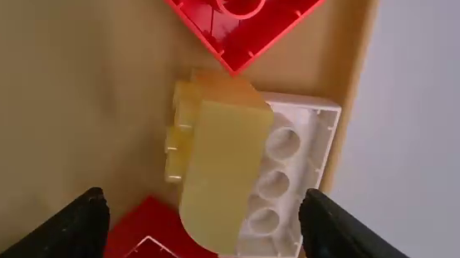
> I need to center on the wooden tray at [55, 77]. Shift left or right?
Left.
> Vertical misalignment, gripper frame, to the wooden tray at [55, 77]: how much and which way in cm? No need to be exact.
Up 3 cm.
> How far is the wooden tray at [55, 77] beyond where the jaws currently end, along the gripper axis in cm? No need to be exact.
3 cm.
